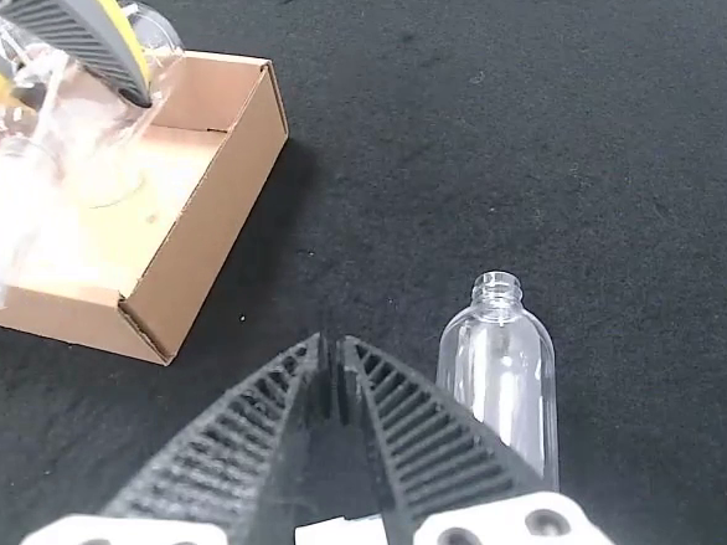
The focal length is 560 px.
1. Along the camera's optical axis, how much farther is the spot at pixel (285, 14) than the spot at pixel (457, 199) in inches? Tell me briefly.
The gap is 4.3 inches.
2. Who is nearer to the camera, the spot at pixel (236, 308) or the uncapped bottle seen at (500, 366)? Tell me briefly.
The uncapped bottle seen at (500, 366) sits closer.
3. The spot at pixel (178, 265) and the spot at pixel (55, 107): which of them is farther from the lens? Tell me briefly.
I'd go with the spot at pixel (178, 265).
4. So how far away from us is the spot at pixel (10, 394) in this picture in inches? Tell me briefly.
Looks like 9.9 inches.
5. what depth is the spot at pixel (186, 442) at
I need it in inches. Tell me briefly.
3.9 inches or so.
